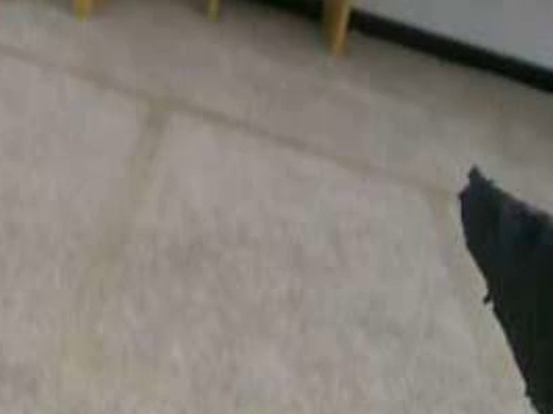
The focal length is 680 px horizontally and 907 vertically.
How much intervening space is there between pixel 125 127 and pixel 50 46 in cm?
29.0

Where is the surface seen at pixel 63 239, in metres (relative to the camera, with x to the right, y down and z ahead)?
(-0.298, 0.034, 0.908)

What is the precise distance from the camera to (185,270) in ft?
3.102

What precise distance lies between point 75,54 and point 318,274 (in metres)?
0.660

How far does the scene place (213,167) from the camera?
1183 millimetres

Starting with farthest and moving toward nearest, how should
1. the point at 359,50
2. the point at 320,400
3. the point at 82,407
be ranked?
the point at 359,50 → the point at 320,400 → the point at 82,407

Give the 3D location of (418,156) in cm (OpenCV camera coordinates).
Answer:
(28.0, -7.8, 147.5)

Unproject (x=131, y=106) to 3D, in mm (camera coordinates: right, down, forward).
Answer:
(-280, -146, 1272)

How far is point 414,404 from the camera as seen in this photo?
35.03 inches

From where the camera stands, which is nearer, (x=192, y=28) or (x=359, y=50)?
(x=192, y=28)

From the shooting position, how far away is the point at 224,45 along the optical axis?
164.6cm

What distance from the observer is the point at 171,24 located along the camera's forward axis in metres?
1.647

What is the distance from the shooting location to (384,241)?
1173 millimetres

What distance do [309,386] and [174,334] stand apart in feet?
0.563

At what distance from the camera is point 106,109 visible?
1.234 m

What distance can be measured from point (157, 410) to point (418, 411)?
33.4 centimetres

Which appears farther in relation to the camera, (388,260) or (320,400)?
(388,260)

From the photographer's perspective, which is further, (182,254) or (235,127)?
(235,127)

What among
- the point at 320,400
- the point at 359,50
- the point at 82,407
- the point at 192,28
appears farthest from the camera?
the point at 359,50

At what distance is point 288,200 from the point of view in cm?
118.0

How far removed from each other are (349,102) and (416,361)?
2.341ft

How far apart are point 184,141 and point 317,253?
0.309 meters

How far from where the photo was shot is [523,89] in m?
2.022
